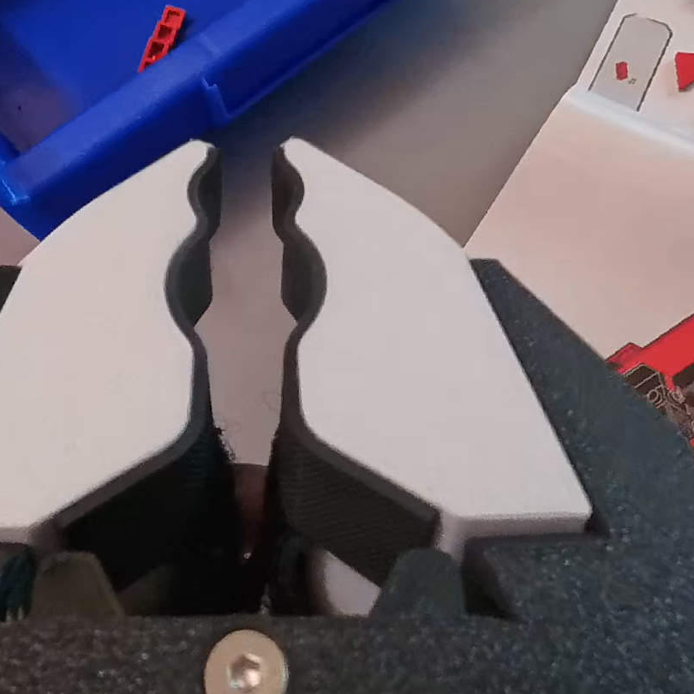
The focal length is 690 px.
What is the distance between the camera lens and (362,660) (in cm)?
5.8

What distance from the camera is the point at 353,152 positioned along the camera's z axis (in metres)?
0.229

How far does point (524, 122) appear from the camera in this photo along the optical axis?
23.4 cm

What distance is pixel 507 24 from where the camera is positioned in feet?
0.801

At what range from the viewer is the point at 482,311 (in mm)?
91

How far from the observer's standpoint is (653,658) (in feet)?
0.211

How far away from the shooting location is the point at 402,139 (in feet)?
0.758

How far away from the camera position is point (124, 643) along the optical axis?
0.056 m

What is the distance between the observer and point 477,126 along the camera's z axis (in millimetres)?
233
